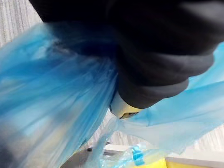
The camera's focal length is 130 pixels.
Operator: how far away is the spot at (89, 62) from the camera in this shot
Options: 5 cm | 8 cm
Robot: 8 cm
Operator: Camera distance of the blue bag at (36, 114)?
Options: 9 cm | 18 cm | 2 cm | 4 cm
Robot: 9 cm
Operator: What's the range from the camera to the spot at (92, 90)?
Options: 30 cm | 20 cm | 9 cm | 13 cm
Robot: 9 cm
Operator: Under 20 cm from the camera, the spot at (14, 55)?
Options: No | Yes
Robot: Yes
